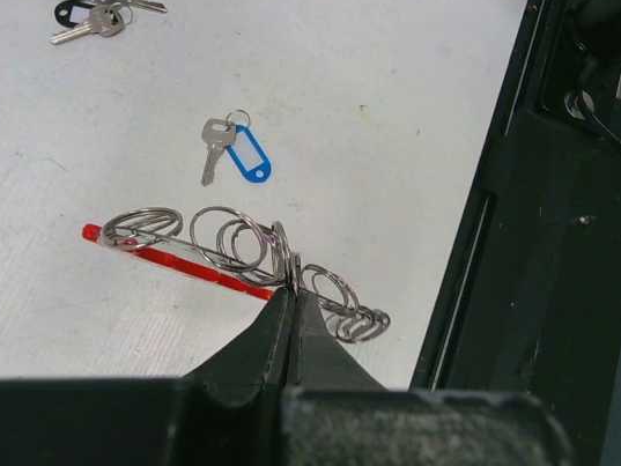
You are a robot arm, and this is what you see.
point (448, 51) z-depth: 15.7 inches
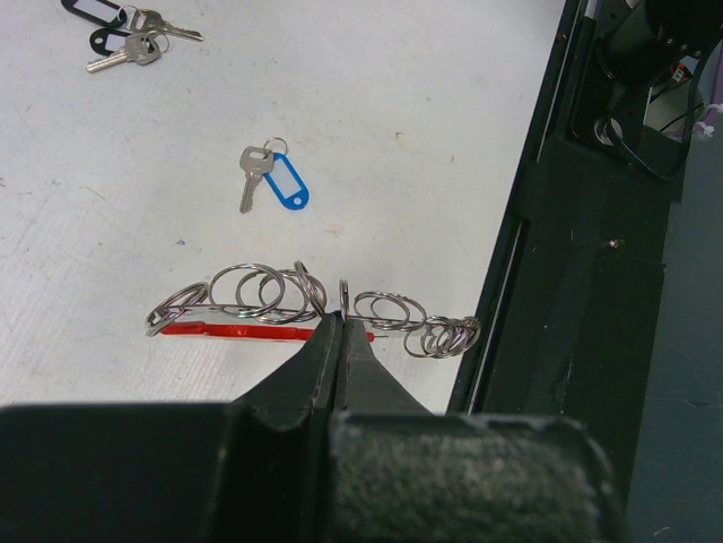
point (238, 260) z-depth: 12.4 inches
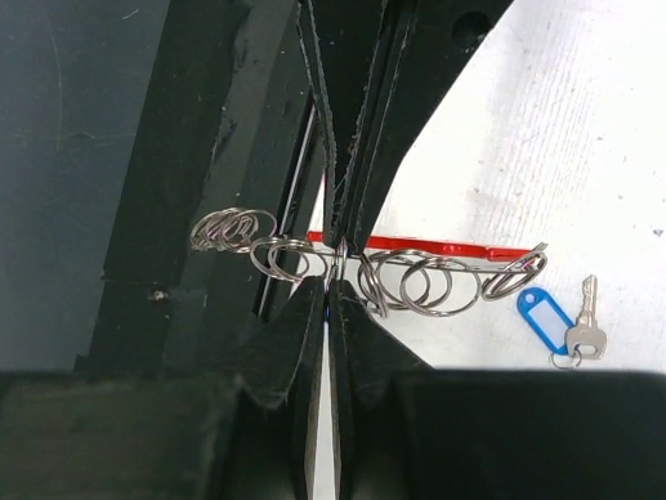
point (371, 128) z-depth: 4.9 inches
